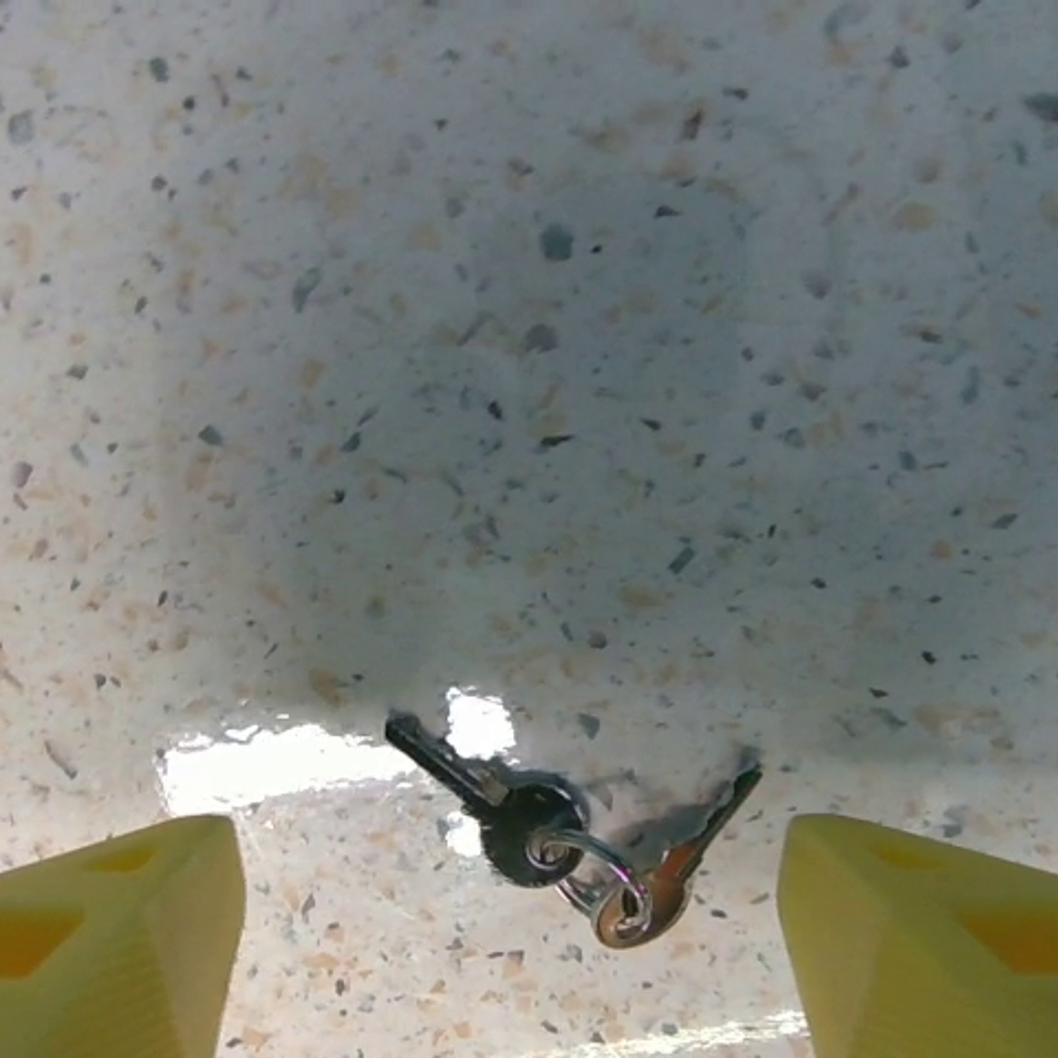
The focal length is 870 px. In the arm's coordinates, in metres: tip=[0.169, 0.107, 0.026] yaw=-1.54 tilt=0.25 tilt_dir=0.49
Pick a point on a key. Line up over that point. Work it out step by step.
Key: pixel (516, 805)
Spot straight below the gripper: (524, 775)
Error right in the image ≈ 0.000 m
Error up in the image ≈ -0.005 m
Image right, in the arm's axes = (cos(yaw), sin(yaw)) = (cos(-1.54), sin(-1.54)) = (0.031, -1.000)
Image up, in the arm's axes = (-sin(yaw), cos(yaw)) = (1.000, 0.031)
Move = error right · image right + error up · image up = 0.000 · (0.031, -1.000) + (-0.005) · (1.000, 0.031) = (-0.005, 0.000) m
New position = tip + move = (0.169, 0.107) + (-0.005, 0.000) = (0.164, 0.107) m
Distance to move = √((-0.005)² + 0.000²) = 0.005 m
Lined up to begin with (within 0.02 m)? 0.005 < 0.02, so yes
